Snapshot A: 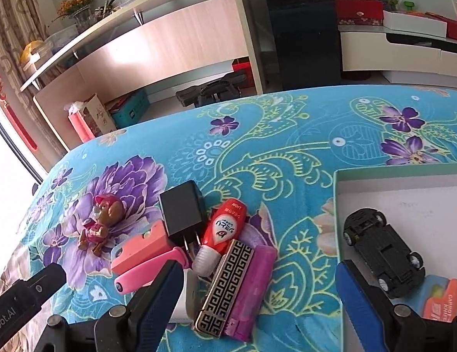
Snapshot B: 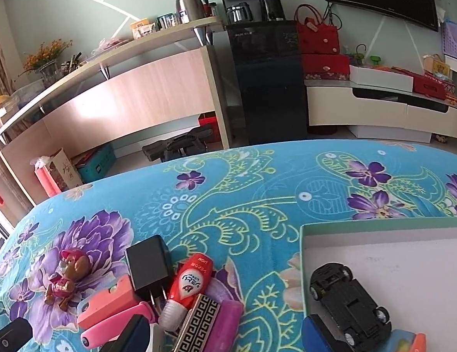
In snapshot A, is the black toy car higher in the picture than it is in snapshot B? yes
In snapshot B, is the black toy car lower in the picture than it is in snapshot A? yes
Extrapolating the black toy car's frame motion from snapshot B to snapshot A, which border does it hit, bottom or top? top
